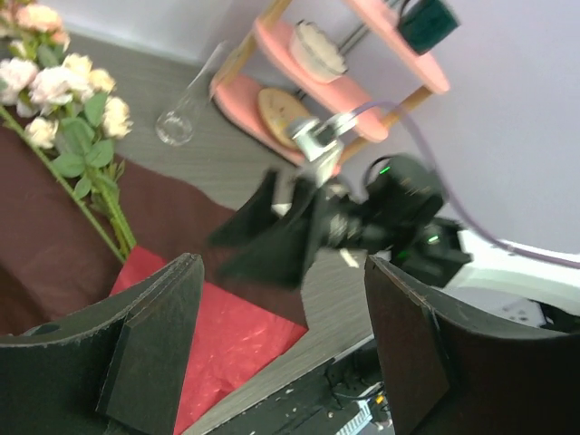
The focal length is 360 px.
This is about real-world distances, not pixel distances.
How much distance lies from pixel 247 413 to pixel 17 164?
46.5 cm

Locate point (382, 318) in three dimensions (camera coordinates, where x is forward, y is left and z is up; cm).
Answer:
(12.3, -3.2, -3.4)

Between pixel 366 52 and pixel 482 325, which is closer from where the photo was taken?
pixel 482 325

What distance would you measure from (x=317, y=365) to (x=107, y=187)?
0.455 m

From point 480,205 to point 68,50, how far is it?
2.874ft

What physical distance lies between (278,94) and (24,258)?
667mm

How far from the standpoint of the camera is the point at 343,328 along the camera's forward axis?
72.3 centimetres

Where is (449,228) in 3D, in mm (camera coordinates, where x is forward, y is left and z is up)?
(414, -185, -11)

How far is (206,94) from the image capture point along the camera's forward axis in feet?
2.619

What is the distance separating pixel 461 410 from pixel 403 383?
0.033 m

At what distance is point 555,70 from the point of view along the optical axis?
2.252 feet

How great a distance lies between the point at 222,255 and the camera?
1.996 feet

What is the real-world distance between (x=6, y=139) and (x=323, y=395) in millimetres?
614

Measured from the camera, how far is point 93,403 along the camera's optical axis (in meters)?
0.066

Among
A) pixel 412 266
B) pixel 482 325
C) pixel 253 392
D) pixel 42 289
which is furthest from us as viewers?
pixel 253 392

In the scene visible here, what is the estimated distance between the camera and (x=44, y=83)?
0.470 meters

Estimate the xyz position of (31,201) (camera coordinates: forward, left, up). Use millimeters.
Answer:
(455, 336, 23)

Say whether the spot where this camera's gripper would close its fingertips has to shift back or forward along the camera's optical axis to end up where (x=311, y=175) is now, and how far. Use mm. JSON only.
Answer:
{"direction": "forward", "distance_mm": 209}

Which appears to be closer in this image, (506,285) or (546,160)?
(506,285)

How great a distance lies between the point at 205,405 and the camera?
0.461 meters

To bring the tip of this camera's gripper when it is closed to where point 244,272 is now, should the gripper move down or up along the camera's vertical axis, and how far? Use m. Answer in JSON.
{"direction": "down", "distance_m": 0.029}

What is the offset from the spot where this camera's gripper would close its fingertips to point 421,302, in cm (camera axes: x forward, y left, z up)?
(-5.7, -3.8, -0.3)

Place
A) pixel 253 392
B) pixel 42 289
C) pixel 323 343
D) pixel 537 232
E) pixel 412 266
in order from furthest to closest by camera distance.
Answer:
pixel 537 232
pixel 323 343
pixel 253 392
pixel 42 289
pixel 412 266

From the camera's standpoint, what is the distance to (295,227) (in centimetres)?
32.0

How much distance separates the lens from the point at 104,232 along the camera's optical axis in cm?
49.6

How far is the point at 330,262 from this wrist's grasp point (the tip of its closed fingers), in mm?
661

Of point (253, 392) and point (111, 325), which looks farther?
point (253, 392)
